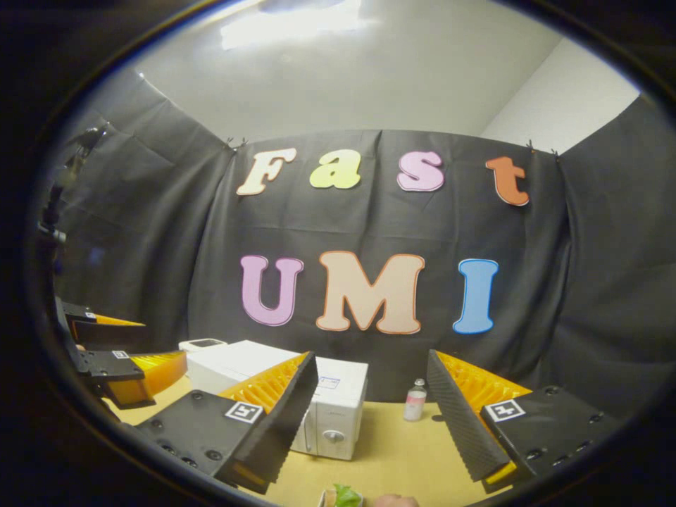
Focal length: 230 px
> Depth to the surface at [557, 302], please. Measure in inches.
21.8
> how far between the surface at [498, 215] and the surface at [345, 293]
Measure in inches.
27.5
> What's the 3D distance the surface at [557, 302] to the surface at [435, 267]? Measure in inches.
22.1
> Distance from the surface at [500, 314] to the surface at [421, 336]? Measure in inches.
12.5
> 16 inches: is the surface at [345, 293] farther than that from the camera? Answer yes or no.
yes
